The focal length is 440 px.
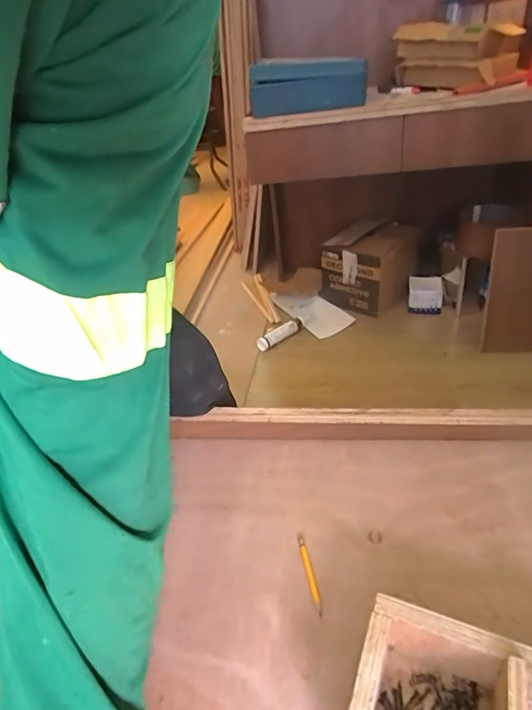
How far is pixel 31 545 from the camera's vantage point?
0.261 metres

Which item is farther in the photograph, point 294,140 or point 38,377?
point 294,140

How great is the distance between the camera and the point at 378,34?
1521 mm

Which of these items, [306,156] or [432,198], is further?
[432,198]

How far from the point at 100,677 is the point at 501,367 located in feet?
4.430

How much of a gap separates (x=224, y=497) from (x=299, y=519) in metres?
0.121

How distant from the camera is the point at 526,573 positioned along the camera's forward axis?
50.2cm

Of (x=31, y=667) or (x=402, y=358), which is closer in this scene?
(x=31, y=667)

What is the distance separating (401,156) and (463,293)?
581 millimetres

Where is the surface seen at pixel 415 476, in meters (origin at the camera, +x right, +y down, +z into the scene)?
(0.222, 0.180, 0.646)

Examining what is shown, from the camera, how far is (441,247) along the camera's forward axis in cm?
168.4

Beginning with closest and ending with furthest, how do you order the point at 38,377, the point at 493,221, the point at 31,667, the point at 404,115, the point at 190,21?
the point at 190,21, the point at 38,377, the point at 31,667, the point at 404,115, the point at 493,221

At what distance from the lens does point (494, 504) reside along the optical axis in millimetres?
583

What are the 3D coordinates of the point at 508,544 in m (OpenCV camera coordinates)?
(0.296, 0.231, 0.531)

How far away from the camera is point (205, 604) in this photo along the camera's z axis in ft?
1.743

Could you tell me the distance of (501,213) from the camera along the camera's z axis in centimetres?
137.0

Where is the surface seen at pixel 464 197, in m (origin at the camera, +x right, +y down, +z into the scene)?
(0.758, -0.603, 1.668)

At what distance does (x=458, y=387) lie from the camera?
1310mm

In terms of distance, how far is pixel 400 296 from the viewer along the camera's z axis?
168.3 centimetres

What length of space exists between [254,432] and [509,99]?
1023 millimetres

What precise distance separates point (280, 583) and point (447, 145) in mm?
1208

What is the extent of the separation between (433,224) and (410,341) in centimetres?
53.7

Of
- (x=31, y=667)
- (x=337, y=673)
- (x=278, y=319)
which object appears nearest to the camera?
(x=31, y=667)
